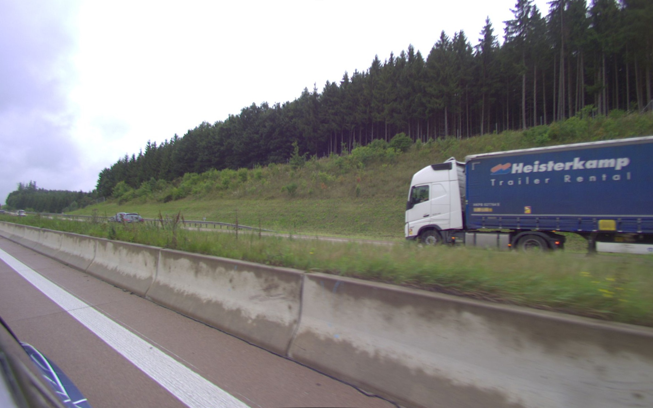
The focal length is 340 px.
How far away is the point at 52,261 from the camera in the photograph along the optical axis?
1007cm

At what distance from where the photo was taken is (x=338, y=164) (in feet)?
171

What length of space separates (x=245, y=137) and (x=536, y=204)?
73.8 m

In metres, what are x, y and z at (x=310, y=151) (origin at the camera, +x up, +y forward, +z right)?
(10.57, 71.29, -2.42)

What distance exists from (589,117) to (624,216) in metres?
25.8

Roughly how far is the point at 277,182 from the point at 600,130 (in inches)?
1706

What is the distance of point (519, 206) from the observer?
489 inches

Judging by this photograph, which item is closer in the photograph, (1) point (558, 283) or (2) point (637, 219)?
(1) point (558, 283)

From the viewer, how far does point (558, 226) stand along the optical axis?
11.6 metres

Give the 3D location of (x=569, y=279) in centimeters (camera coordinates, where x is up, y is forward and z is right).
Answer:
(-57, 257, 188)

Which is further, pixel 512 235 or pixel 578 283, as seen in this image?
pixel 512 235

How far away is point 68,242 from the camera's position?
388 inches

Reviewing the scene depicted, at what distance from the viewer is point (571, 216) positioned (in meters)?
11.3

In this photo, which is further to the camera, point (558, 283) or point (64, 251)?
point (64, 251)

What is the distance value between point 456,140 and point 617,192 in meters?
36.3

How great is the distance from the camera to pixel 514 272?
8.56 ft

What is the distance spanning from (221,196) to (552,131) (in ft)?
161

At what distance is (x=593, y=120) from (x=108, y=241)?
37.8 m

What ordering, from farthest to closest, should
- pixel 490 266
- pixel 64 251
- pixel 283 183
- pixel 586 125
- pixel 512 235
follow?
pixel 283 183
pixel 586 125
pixel 512 235
pixel 64 251
pixel 490 266

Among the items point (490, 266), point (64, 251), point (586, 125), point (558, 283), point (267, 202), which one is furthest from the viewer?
point (267, 202)

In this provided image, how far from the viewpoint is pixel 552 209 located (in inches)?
463

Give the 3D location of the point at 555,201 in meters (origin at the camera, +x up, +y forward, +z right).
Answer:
(0.04, 11.68, 8.06)

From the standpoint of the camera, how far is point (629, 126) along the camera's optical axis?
1295 inches
